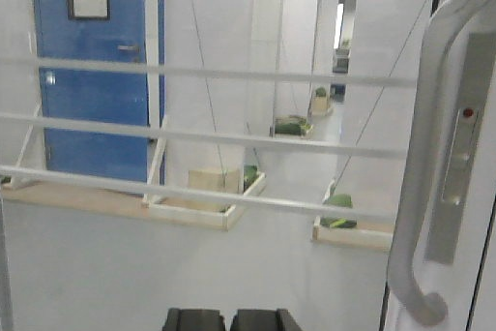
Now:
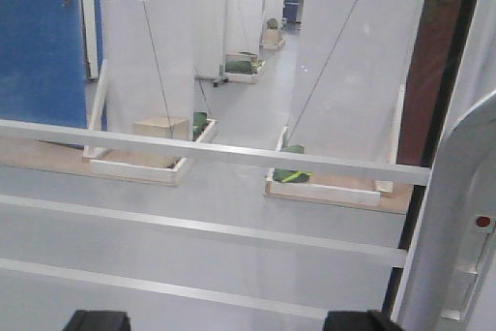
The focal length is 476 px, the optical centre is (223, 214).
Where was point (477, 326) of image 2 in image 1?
[468, 210]
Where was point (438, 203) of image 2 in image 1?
[420, 84]
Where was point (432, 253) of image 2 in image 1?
[419, 124]
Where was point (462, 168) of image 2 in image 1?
[434, 55]
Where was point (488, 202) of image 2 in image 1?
[465, 100]
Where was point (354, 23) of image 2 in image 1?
out of view
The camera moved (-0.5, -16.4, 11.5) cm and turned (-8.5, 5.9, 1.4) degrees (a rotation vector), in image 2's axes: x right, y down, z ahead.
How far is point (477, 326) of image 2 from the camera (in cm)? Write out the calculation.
Same point in image 1: (468, 210)
Lens distortion: small
With the camera's turn undone = (468, 210) rotated by (8.5, -5.9, -1.4) degrees = (411, 135)
Parallax in y = 135 - 326 = -191 px
Pixels from centre = 135 - 214 = -79 px
Depth = (focal length × move down - pixels from centre × move ahead) / parallax = (476 × (-16.4) - (-79) × 11.5) / (-191) = (-7806.4 - (-908.5)) / (-191) = -6897.9 / (-191) = 36.1 cm
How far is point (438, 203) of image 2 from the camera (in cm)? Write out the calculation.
Same point in image 1: (420, 84)
Lens distortion: small
With the camera's turn undone = (420, 84) rotated by (8.5, -5.9, -1.4) degrees = (369, 6)
Parallax in y = 6 - 203 = -197 px
Pixels from centre = 6 - 214 = -208 px
Depth = (focal length × move down - pixels from centre × move ahead) / parallax = (476 × (-16.4) - (-208) × 11.5) / (-197) = (-7806.4 - (-2392)) / (-197) = -5414.4 / (-197) = 27.5 cm
